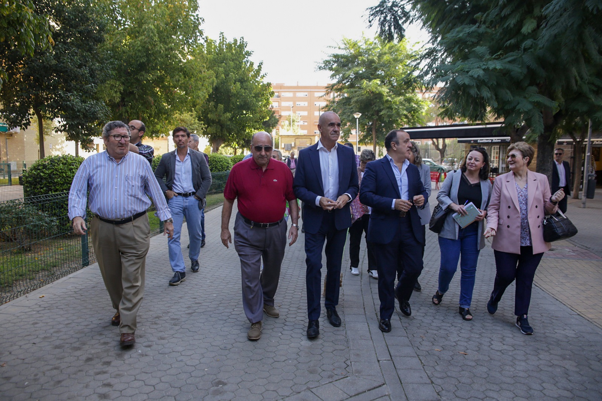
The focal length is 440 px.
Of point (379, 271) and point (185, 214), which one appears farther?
point (185, 214)

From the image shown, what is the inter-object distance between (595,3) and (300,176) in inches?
169

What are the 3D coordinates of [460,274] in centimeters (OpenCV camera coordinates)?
(245, 113, 674)

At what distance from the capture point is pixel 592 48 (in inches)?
245

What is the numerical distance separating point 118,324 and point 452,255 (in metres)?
3.52

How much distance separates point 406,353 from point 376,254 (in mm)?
991

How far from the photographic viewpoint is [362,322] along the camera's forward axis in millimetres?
4441

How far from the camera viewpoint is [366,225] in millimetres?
6336

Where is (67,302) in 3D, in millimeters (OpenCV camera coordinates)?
(-2634, 1153, 4945)

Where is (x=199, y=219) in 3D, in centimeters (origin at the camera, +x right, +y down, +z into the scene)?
(-145, 28, 628)

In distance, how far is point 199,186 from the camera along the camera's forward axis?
6.41 metres

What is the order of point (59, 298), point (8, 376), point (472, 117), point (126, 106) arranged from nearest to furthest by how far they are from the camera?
point (8, 376), point (59, 298), point (472, 117), point (126, 106)

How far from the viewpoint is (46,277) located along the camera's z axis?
5805 millimetres

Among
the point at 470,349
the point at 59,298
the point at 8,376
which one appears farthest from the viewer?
the point at 59,298

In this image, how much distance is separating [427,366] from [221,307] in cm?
236

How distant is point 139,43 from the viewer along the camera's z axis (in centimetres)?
1756

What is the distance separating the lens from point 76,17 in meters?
14.5

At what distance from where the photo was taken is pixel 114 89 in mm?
17312

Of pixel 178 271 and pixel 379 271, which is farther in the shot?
pixel 178 271

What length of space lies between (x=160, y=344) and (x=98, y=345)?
534 millimetres

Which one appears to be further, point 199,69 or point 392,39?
point 199,69

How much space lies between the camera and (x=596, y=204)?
56.6ft

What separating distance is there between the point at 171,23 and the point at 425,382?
67.6 ft
